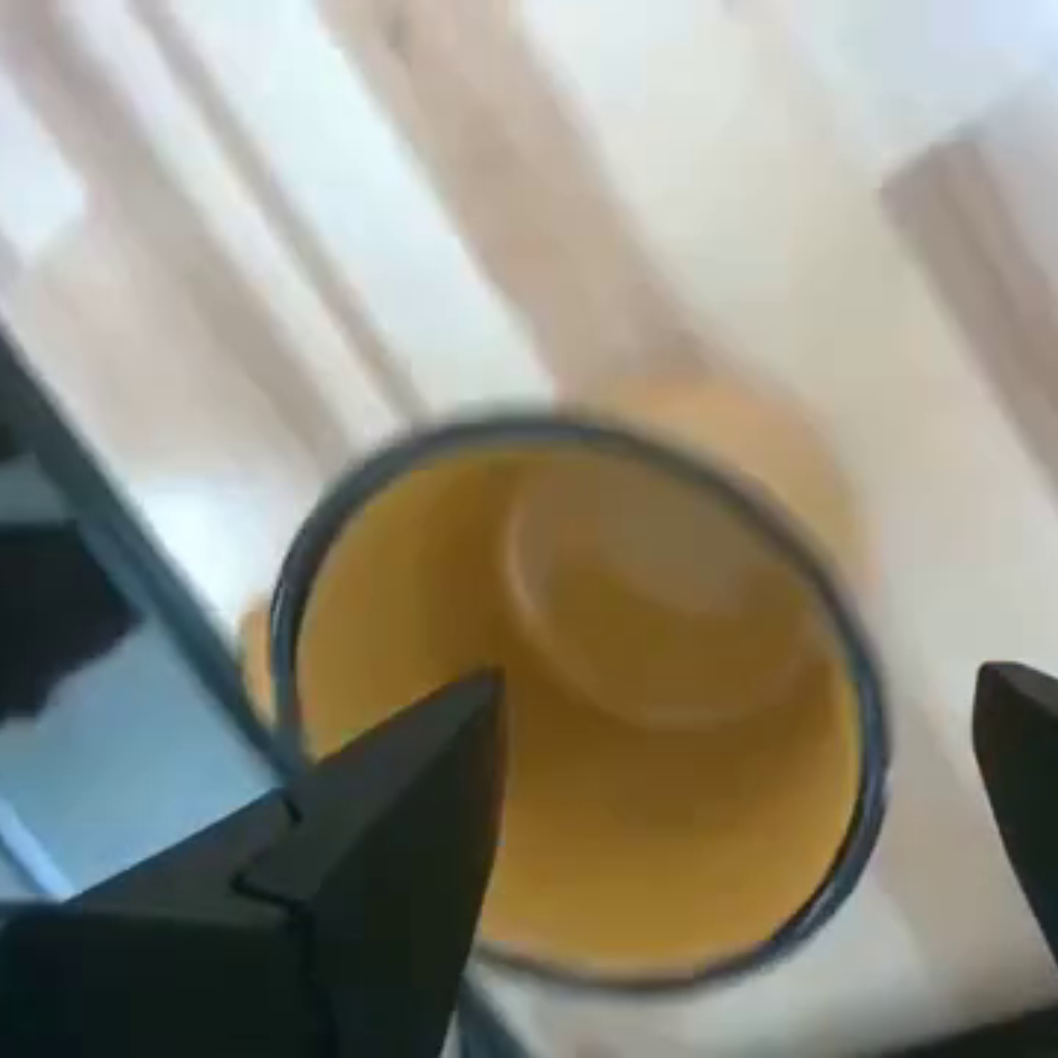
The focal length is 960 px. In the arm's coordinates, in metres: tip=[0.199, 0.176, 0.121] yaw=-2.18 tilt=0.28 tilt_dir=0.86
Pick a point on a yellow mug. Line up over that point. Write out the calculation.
Yellow mug: at (592, 706)
Going straight down, the gripper lands at: (798, 557)
Offset right in the image ≈ -0.061 m
Offset up in the image ≈ -0.074 m
Image right, in the arm's axes = (cos(yaw), sin(yaw)) = (cos(-2.18), sin(-2.18)) = (-0.572, -0.820)
Image up, in the arm's axes = (-sin(yaw), cos(yaw)) = (0.820, -0.572)
Move = offset right × image right + offset up × image up = -0.061 × (-0.572, -0.820) + (-0.074) × (0.820, -0.572) = (-0.026, 0.092) m
Target = tip + move = (0.199, 0.176) + (-0.026, 0.092) = (0.173, 0.268) m
Length of the move = √((-0.026)² + 0.092²) = 0.096 m
Lined up already (within 0.02 m)? 0.096 ≥ 0.02, so no
